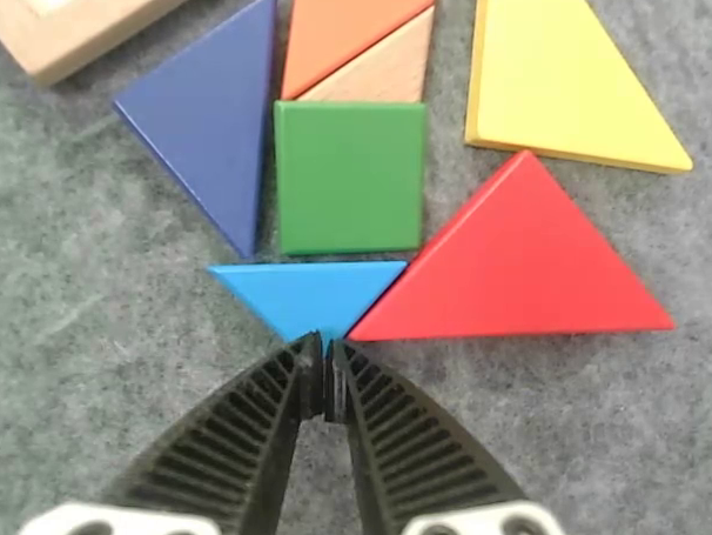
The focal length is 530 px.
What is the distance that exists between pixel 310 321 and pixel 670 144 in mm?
113

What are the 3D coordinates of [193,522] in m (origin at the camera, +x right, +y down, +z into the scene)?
(-0.022, 0.034, 0.072)

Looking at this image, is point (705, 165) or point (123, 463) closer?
point (123, 463)

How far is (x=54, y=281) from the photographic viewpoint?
0.398ft

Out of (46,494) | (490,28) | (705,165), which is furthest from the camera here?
(705,165)

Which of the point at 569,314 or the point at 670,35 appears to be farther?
the point at 670,35

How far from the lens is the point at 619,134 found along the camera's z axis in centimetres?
14.9

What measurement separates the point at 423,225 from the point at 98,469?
9.8 cm

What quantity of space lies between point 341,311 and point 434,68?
0.070m

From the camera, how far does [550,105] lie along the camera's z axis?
0.145m

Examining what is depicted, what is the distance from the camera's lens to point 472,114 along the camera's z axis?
142 mm

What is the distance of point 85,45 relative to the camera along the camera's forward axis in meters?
0.119

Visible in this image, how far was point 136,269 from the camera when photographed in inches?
4.94

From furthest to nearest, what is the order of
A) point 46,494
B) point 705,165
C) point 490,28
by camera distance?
point 705,165
point 490,28
point 46,494

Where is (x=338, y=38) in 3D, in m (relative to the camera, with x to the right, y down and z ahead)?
(-0.004, -0.056, 0.131)

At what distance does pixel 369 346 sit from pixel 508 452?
48 millimetres

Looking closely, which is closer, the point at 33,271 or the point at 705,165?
the point at 33,271

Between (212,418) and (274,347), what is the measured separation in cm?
3.8

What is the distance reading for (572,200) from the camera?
154 mm

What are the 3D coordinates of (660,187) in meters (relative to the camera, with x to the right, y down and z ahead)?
(0.090, -0.024, 0.159)

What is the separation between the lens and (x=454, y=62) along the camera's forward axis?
0.145 metres

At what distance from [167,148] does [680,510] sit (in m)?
0.171

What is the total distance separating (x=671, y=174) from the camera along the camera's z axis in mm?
160
